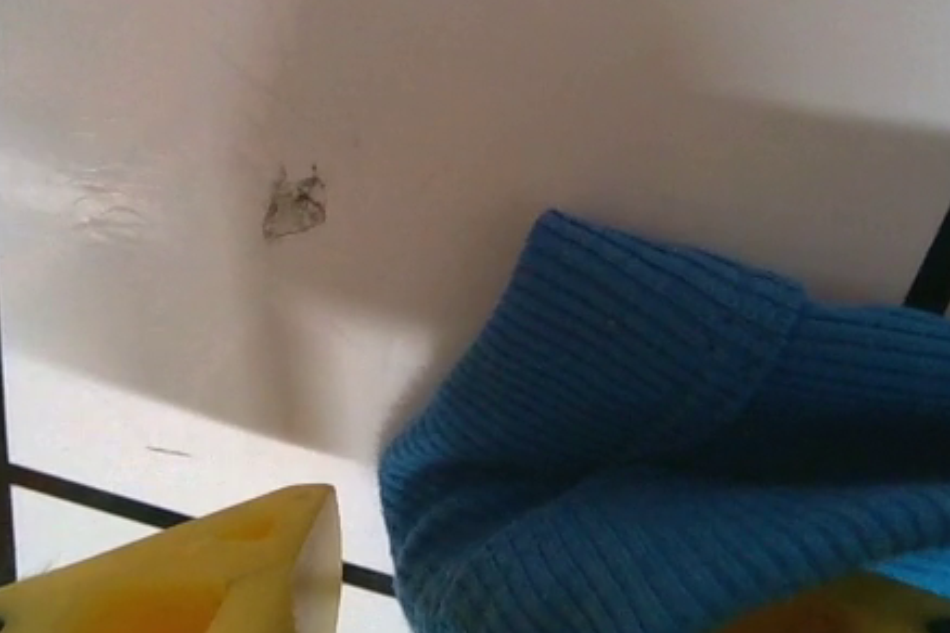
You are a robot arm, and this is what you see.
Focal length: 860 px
offset to the blue cloth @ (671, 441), gripper frame = 2 centimeters to the right, then 2 centimeters up, then 1 centimeter back
